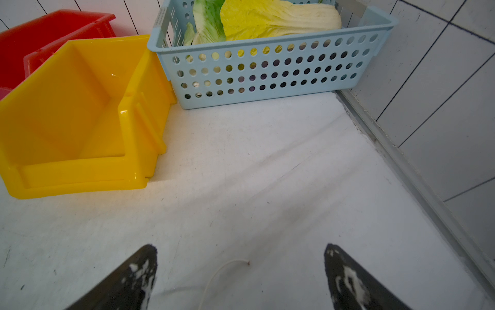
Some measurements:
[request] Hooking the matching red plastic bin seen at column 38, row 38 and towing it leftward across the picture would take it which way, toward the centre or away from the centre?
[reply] Away from the centre.
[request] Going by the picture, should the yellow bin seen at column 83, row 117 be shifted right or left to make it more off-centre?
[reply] Left.
